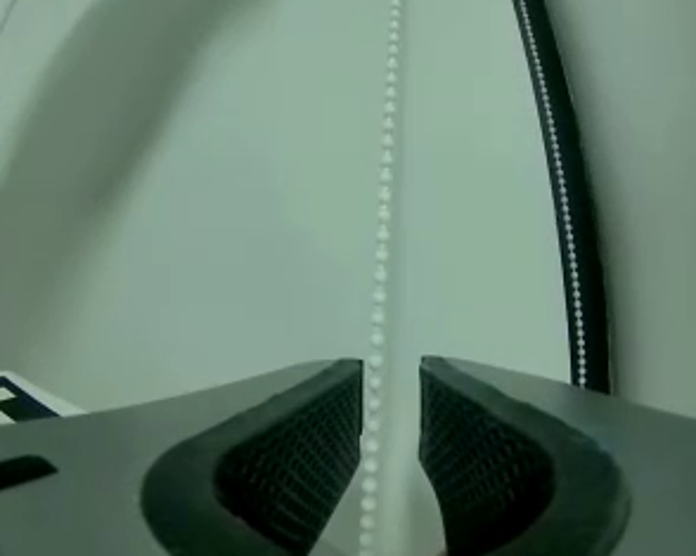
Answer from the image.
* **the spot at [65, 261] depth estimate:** 229 millimetres.
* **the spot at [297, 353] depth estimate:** 200 millimetres.
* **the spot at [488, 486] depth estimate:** 80 millimetres.
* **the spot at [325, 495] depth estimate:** 102 millimetres.
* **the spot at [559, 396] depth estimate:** 78 millimetres.
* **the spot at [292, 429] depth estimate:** 81 millimetres.
